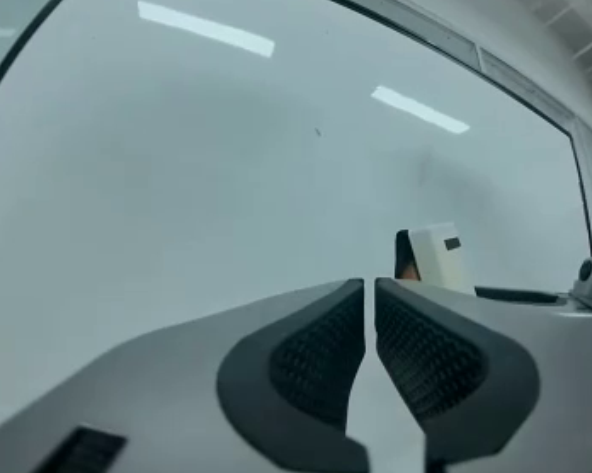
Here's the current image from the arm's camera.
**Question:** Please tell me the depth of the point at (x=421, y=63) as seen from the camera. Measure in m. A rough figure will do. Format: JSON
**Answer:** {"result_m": 0.33}

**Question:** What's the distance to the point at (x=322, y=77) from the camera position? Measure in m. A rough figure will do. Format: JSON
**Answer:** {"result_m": 0.29}

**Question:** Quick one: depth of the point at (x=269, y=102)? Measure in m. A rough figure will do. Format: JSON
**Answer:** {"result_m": 0.28}

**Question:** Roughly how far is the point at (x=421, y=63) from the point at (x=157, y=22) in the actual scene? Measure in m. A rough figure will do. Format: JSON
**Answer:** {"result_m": 0.41}

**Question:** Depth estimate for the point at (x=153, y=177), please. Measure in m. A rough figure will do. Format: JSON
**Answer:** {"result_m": 0.25}

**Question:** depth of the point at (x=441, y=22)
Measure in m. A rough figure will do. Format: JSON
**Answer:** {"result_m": 0.75}

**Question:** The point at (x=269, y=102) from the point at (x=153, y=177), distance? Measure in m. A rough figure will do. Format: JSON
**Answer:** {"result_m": 0.15}

